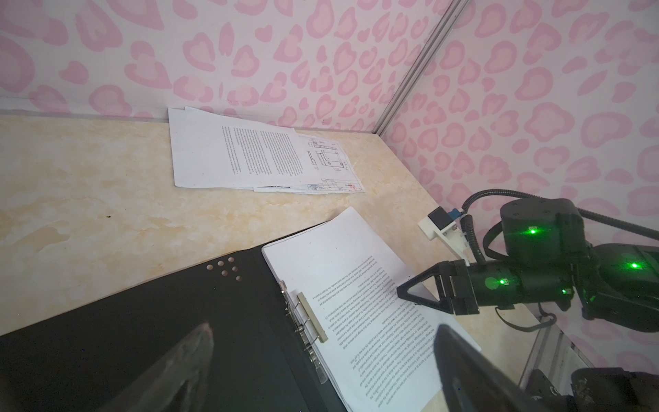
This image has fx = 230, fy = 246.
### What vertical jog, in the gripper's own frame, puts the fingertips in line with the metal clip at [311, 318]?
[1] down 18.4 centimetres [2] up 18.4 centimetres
1

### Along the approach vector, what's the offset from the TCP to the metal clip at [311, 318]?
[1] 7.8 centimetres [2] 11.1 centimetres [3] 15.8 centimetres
3

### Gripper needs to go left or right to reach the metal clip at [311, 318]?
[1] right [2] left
2

